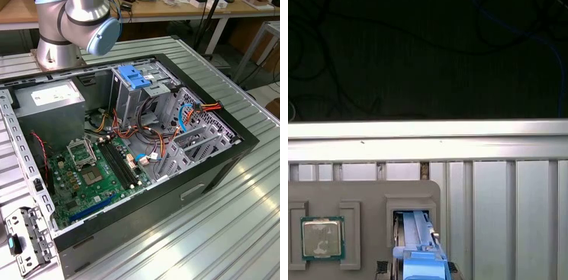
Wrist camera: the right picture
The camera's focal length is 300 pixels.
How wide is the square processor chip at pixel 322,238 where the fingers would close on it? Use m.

~0.037 meters

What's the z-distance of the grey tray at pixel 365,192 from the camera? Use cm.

~27.2 centimeters

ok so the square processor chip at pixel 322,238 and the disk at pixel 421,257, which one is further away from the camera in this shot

the square processor chip

